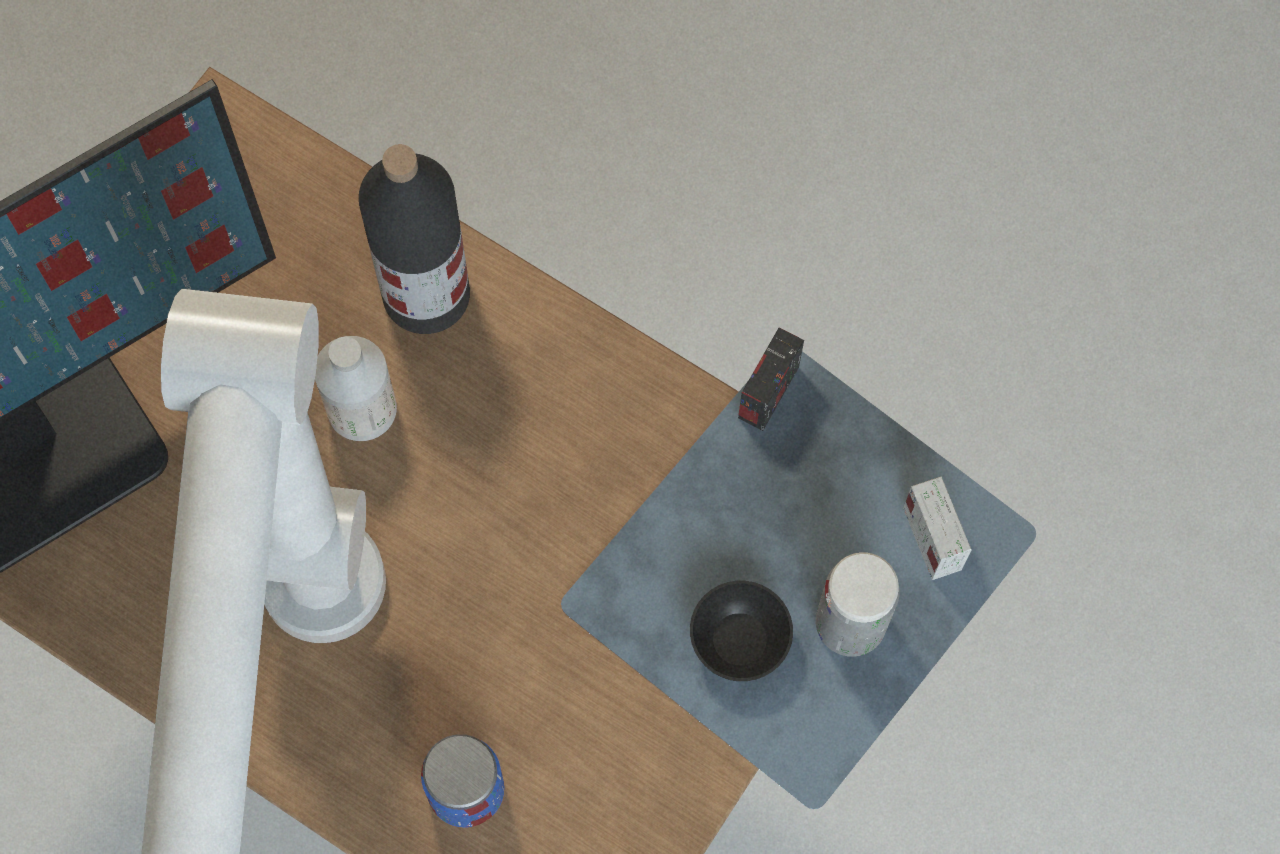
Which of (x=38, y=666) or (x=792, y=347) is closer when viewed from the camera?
(x=792, y=347)

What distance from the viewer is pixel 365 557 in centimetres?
230.7

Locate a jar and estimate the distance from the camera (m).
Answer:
(462,780), 2.178 m

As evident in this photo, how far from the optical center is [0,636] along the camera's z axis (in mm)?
3169

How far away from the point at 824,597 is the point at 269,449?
63.6cm

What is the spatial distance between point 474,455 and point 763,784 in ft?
2.985

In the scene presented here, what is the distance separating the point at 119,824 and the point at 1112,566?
4.362 ft

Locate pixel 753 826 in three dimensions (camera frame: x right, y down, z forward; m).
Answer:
(0.144, 0.508, 3.096)

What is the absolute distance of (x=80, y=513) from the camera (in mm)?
2345

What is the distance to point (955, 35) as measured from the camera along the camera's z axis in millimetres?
3465

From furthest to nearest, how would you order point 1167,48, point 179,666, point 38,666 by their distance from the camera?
point 1167,48, point 38,666, point 179,666

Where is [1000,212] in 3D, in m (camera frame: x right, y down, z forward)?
(0.500, -0.298, 3.376)

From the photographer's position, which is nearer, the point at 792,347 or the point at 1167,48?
the point at 792,347

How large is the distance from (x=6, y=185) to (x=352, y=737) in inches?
55.08

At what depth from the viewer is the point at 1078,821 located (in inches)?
122.07

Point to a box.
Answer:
[770,379]

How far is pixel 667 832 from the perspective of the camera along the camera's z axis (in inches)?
88.94

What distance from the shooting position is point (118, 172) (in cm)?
199.4

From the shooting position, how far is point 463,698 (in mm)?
2299
